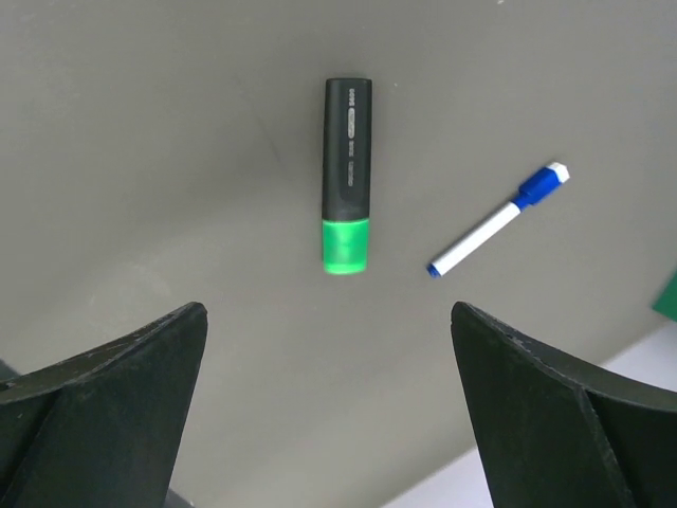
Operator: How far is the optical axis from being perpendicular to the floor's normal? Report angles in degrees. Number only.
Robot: 59
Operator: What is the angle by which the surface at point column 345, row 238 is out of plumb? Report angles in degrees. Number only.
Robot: 82
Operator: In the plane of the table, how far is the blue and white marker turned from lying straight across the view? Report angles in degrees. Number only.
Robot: 36
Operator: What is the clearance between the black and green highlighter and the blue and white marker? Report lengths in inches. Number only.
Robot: 2
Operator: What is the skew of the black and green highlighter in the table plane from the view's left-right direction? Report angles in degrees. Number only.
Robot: 88
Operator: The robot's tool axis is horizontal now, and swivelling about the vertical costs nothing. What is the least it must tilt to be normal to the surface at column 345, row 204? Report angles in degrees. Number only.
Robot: 84
